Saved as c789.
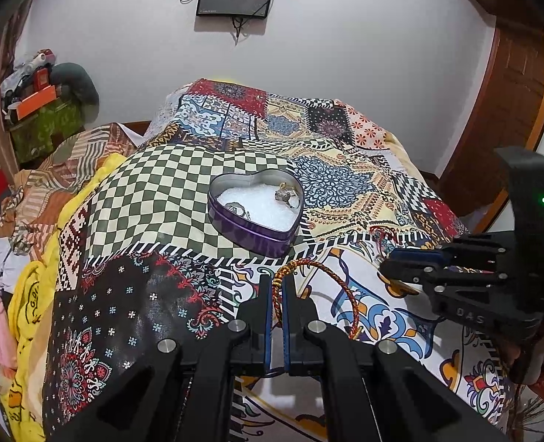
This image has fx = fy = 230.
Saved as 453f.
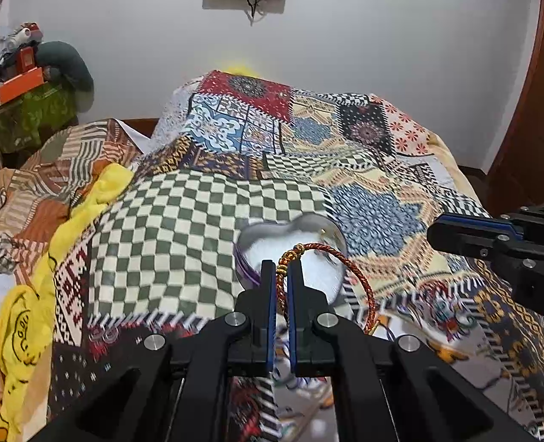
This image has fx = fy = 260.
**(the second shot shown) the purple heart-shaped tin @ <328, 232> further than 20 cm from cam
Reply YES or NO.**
YES.

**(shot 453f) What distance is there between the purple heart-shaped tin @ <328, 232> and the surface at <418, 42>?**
About 154.3 cm.

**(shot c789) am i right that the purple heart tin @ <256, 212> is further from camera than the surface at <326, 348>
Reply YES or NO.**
YES.

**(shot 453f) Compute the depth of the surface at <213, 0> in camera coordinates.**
Approximately 92.6 cm.

